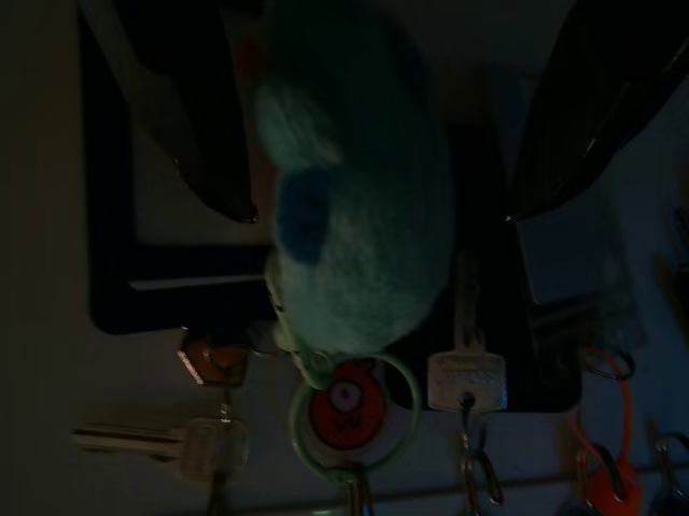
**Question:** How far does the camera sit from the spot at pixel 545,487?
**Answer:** 5.8 inches.

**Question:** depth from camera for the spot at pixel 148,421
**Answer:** The depth is 4.4 inches.

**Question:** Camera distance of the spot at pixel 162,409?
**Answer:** 4.4 inches, roughly.

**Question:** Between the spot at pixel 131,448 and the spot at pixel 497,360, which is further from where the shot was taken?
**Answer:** The spot at pixel 497,360, it's more distant.

